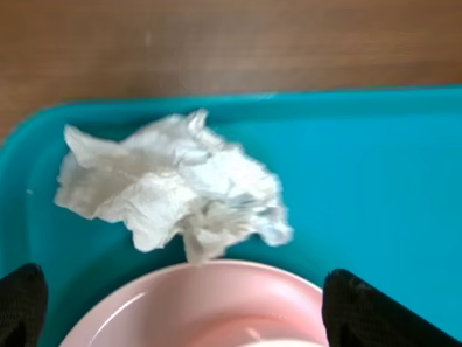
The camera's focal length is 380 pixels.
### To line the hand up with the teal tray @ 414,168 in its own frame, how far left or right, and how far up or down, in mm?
right by 128, then down by 29

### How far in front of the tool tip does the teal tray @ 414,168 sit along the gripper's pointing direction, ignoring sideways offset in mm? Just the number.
114

